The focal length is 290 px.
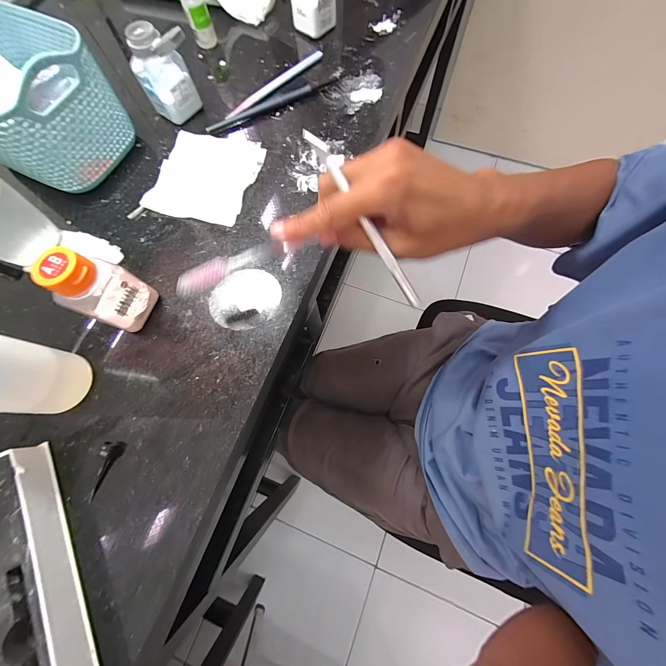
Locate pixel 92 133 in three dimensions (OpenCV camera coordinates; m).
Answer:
(-0.219, -0.181, 0.262)

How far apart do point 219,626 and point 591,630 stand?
0.762 meters

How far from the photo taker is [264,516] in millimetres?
677

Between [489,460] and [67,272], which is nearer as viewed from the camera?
[67,272]

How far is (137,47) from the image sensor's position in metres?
0.257

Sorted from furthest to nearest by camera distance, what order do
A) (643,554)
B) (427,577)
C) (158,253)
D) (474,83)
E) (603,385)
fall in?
(474,83), (427,577), (158,253), (603,385), (643,554)

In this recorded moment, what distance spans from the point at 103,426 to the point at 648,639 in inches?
14.89

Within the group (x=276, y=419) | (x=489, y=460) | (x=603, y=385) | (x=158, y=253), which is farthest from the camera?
(x=276, y=419)

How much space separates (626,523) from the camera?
182mm

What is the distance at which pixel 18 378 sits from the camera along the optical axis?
0.188 meters

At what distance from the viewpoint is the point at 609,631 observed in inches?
7.31

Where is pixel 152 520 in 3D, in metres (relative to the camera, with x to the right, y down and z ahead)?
(-0.126, 0.132, 0.202)

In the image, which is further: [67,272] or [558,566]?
[558,566]

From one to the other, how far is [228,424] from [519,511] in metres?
0.278

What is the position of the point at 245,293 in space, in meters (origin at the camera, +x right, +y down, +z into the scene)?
(-0.077, -0.035, 0.253)

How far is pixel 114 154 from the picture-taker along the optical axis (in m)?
0.289

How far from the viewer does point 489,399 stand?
1.005 feet

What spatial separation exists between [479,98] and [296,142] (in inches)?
46.77

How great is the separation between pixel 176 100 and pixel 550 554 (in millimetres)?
538

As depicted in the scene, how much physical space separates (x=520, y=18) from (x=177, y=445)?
4.533 feet

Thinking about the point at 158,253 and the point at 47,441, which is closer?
the point at 47,441

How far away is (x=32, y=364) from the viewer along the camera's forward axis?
0.638ft

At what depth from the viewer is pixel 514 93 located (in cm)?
106.2
